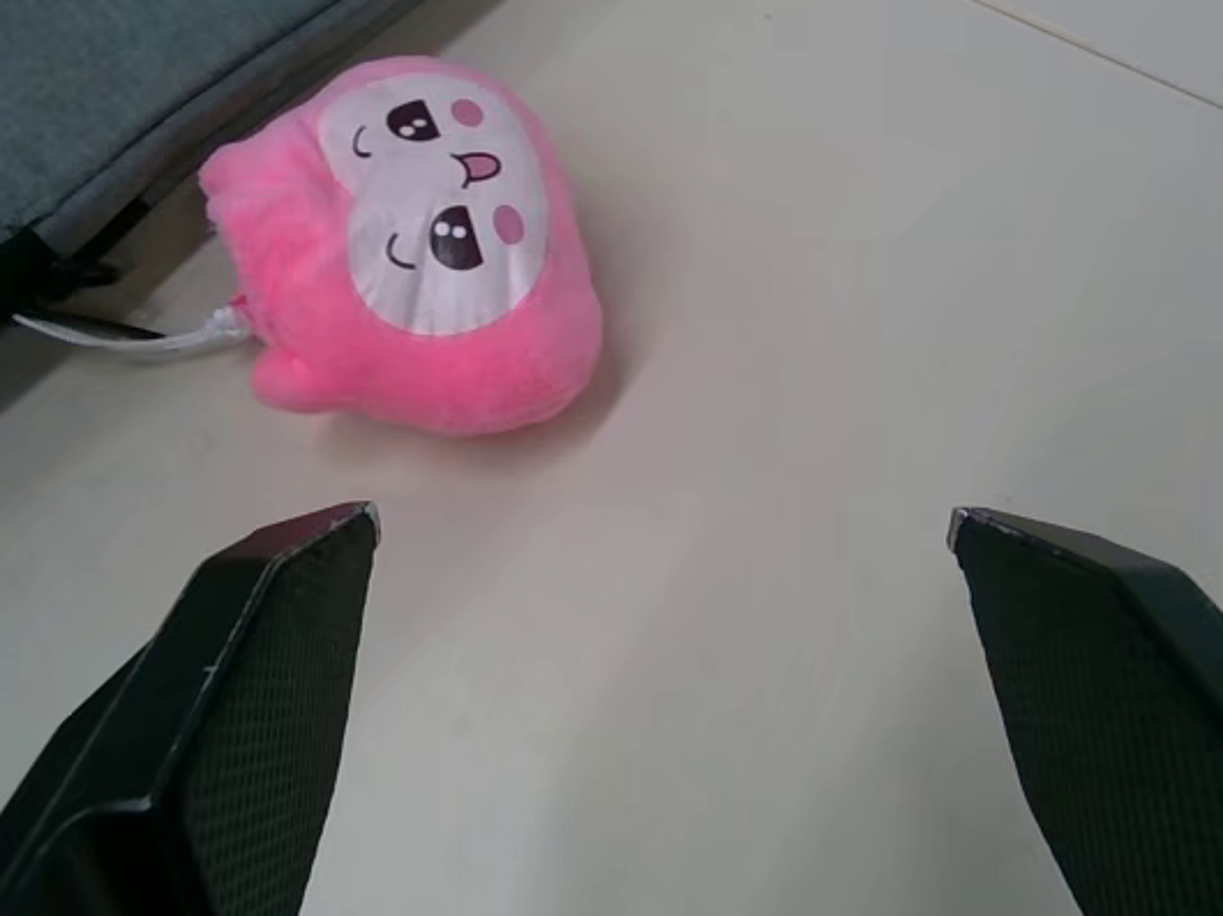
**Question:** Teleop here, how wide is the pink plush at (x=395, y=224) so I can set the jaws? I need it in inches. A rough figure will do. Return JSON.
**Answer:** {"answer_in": 3}

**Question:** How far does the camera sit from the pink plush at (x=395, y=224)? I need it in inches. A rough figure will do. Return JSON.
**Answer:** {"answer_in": 7}

